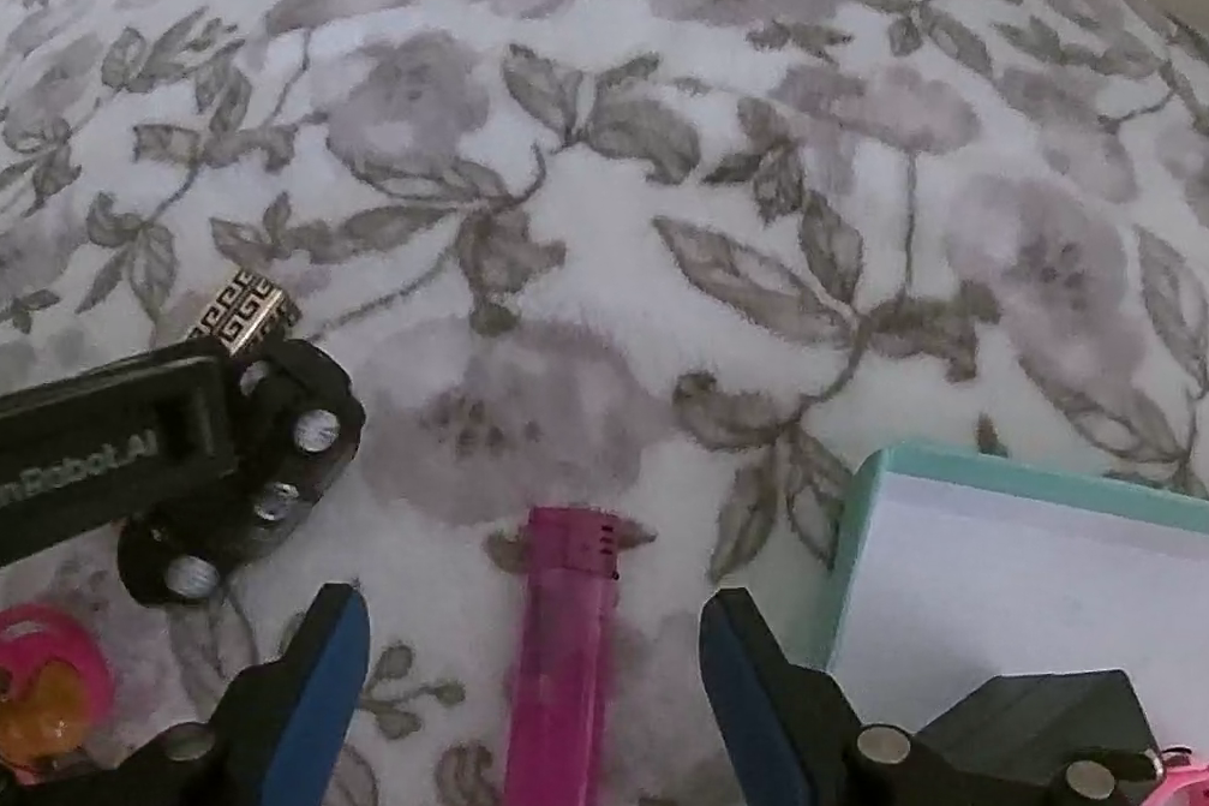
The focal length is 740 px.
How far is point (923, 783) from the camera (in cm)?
6.1
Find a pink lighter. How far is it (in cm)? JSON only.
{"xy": [550, 798], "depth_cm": 14.0}
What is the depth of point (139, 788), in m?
0.063
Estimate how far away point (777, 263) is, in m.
0.188
